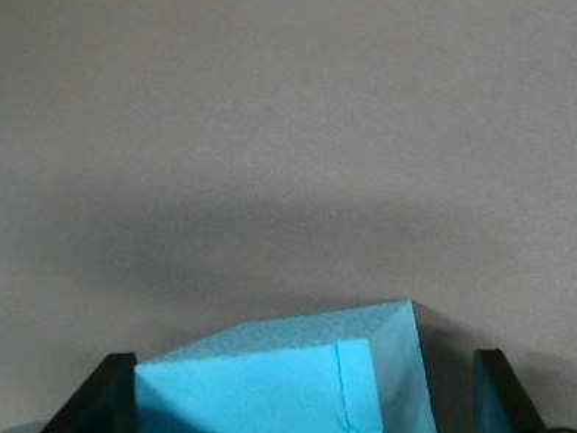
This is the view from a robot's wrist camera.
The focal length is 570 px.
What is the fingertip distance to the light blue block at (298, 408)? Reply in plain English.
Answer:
Distance from the fingertips to the light blue block at (298, 408): 4.2 centimetres.
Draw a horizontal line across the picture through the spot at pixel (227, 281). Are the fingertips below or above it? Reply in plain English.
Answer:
In the picture, the fingertips are below the spot at pixel (227, 281).
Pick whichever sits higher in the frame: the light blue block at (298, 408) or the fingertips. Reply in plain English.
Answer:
The fingertips are higher in the frame.
